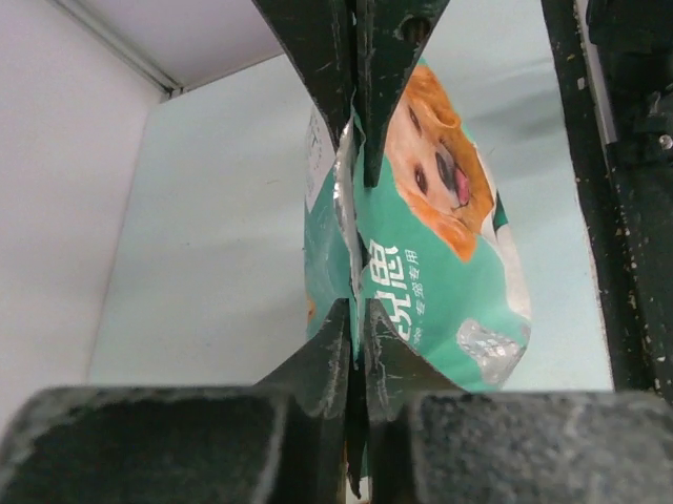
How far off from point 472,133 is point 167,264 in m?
0.484

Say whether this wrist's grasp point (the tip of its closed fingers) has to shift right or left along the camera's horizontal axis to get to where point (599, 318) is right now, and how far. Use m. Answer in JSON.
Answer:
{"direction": "right", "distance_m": 0.234}

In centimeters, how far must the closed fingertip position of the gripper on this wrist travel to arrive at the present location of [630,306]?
36.1

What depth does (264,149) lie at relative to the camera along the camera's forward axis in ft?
2.277

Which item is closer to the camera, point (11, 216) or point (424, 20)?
point (424, 20)

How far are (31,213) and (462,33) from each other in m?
0.660

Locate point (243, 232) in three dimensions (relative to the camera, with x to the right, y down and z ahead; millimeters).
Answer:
(-131, -28, 654)

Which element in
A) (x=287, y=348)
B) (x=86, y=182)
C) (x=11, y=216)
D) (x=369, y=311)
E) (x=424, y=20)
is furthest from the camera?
(x=86, y=182)

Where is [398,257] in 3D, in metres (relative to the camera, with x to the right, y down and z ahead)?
(0.026, 0.002, 0.187)

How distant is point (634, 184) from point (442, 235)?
1.015ft

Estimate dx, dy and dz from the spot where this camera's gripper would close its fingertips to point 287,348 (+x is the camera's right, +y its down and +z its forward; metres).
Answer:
(-0.066, 0.096, 0.398)

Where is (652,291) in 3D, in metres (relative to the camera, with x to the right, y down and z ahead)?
(0.277, 0.035, 0.377)

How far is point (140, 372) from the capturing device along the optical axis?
25.81 inches

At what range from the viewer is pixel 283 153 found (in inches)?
26.41

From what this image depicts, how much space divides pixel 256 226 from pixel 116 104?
0.407 meters

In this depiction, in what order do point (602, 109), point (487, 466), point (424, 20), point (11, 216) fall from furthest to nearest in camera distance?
1. point (11, 216)
2. point (602, 109)
3. point (424, 20)
4. point (487, 466)

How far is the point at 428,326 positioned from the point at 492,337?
6.0 centimetres

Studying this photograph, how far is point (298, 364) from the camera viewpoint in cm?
9.2

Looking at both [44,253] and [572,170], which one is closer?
[572,170]

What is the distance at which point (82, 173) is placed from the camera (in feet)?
2.485

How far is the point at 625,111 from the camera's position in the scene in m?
0.433

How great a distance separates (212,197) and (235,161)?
0.220 feet

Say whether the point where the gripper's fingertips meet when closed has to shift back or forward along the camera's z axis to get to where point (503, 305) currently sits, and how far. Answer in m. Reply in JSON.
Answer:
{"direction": "forward", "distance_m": 0.109}

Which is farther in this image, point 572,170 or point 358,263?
point 572,170

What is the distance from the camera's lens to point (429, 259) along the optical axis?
204 mm

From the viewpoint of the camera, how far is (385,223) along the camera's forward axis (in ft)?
0.609

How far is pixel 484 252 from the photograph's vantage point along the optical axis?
9.93 inches
